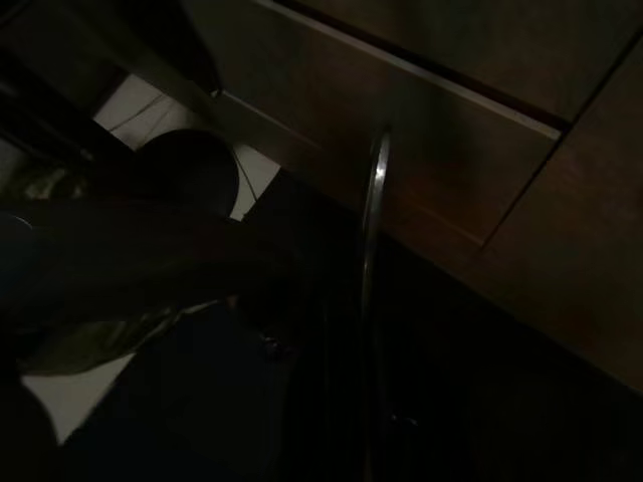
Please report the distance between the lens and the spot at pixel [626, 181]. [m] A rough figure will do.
about 0.26m
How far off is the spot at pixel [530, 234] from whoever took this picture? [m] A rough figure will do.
about 0.39m
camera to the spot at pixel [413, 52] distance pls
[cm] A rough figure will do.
about 28cm
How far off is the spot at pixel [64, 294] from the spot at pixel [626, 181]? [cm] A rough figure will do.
about 31cm
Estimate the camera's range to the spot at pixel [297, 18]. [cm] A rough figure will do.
about 34cm
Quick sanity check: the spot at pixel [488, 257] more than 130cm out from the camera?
nope
